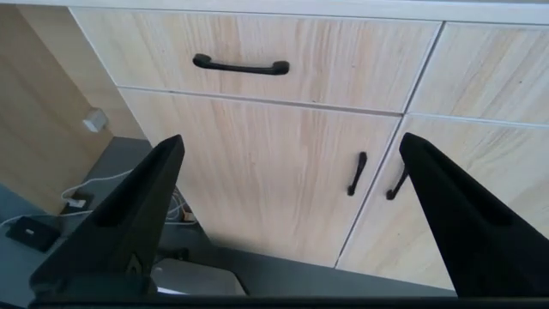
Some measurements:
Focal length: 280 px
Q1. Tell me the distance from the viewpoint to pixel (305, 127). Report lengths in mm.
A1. approx. 457 mm

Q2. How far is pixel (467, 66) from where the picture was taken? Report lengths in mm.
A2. approx. 329 mm

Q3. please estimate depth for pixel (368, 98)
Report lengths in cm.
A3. approx. 38.7 cm

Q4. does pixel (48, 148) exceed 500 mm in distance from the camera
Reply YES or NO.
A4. YES

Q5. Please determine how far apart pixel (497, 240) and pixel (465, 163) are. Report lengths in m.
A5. approx. 0.486 m

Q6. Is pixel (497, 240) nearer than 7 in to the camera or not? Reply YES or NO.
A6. YES

